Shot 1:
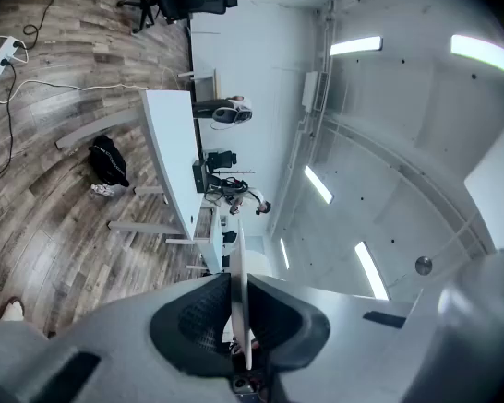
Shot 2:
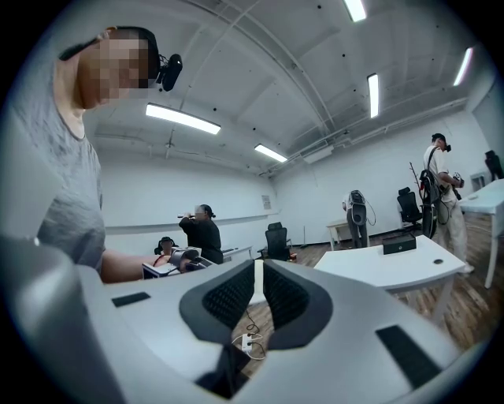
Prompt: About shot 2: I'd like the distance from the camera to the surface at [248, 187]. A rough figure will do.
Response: 4.1 m.

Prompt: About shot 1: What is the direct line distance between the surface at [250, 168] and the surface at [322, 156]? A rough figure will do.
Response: 2.3 m.

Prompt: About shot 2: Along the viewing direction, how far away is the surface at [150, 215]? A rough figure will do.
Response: 2.0 m.

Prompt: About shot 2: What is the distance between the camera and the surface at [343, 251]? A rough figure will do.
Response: 0.9 m.

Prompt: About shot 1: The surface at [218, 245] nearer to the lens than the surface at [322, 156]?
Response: Yes.

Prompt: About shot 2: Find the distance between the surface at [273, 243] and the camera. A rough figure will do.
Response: 2.5 m.

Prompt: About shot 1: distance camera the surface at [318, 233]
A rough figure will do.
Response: 4.3 m.

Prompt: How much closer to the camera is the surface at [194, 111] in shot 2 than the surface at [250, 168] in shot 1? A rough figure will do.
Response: 2.8 m.

